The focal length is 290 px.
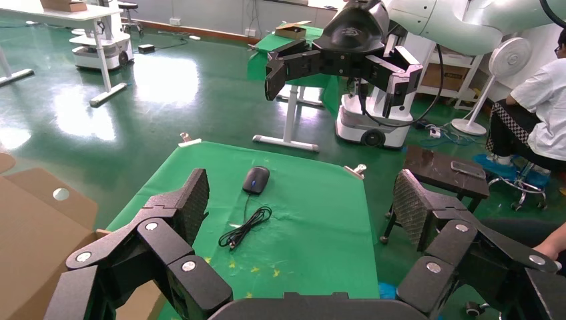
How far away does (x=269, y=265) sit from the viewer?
0.60 meters

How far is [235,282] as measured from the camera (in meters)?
0.56

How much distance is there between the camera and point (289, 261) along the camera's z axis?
0.61 meters

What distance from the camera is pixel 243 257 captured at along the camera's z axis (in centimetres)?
60.9

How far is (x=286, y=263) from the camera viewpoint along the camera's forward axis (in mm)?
604

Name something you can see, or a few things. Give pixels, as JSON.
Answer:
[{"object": "black mouse", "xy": [257, 179]}]

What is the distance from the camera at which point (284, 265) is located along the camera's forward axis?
0.60 m

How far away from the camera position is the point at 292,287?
0.56m
